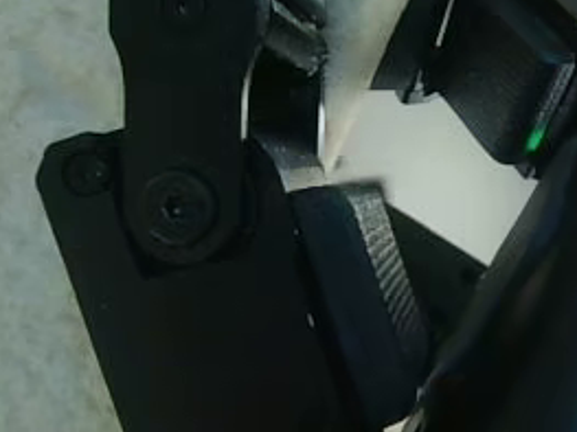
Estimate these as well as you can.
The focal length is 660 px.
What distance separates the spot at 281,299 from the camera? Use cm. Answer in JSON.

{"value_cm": 7.4}

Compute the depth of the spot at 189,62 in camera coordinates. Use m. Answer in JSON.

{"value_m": 0.076}

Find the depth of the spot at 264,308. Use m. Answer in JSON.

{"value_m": 0.074}

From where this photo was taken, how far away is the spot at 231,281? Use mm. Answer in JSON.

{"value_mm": 75}

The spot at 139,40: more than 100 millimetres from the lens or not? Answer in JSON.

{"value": false}

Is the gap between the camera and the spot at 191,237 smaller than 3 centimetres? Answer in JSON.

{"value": false}

